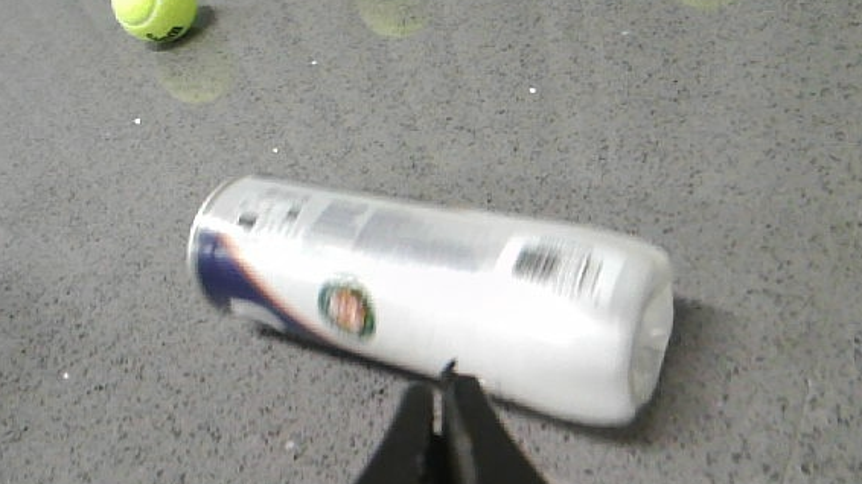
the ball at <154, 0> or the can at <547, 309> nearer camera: can
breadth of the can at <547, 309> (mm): 68
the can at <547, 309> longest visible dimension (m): 0.211
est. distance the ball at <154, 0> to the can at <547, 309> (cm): 48.8
